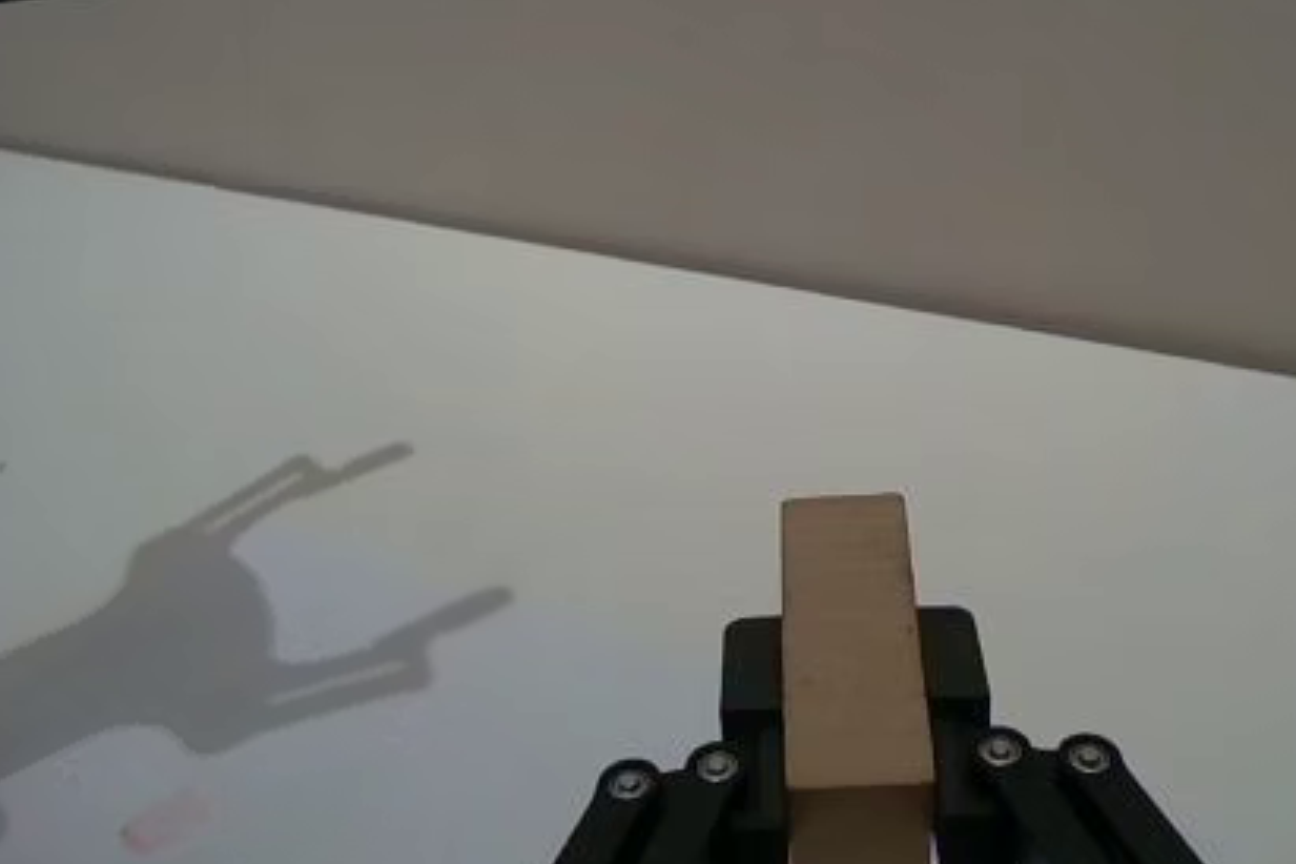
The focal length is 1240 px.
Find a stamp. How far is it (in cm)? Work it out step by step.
Pixel: (856, 648)
Edge pixels: (780, 702), (928, 694)
Size in the image = √((928 − 780)² + (702 − 694)²) = 148 px
Actual size ≈ 1.8 cm
Distance from the camera = focal length × actual size / size in the image = 1240 × 1.8 / 148 = 15.1 cm
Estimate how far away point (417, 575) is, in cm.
36.1
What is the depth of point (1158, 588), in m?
0.332
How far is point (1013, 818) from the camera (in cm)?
13.8
